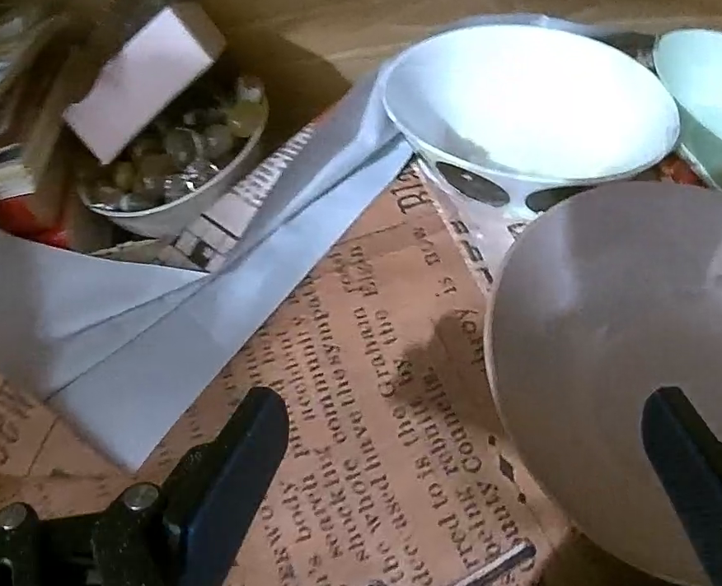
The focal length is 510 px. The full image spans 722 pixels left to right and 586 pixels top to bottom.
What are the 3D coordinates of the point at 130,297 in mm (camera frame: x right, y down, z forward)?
(-106, 4, 215)

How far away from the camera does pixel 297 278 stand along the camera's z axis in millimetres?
226

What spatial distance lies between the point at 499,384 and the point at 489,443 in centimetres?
5.8

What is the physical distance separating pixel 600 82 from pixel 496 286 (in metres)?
0.17

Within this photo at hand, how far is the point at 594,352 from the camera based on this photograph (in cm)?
17.1

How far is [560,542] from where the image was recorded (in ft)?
0.49

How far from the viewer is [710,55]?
244 millimetres

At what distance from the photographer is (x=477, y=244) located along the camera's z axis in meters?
0.23

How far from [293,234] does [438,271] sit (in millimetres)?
69

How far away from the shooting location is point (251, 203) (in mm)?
224

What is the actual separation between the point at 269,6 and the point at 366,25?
0.06m

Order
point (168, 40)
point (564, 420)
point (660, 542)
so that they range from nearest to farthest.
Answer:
point (660, 542), point (564, 420), point (168, 40)

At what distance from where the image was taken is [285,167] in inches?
8.87

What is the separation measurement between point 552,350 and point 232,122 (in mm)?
174

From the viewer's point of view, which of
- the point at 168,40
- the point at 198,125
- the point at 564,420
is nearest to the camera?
the point at 564,420

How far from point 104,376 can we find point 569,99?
0.28 m

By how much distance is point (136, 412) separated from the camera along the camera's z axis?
0.20 m

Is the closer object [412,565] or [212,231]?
[412,565]

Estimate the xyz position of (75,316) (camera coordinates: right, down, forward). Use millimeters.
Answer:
(-135, 13, 209)

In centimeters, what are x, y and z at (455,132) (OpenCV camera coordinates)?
(5.1, -8.9, 26.6)

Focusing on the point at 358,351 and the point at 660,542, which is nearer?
the point at 660,542

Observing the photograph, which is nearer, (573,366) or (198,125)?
(573,366)

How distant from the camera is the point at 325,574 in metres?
0.16
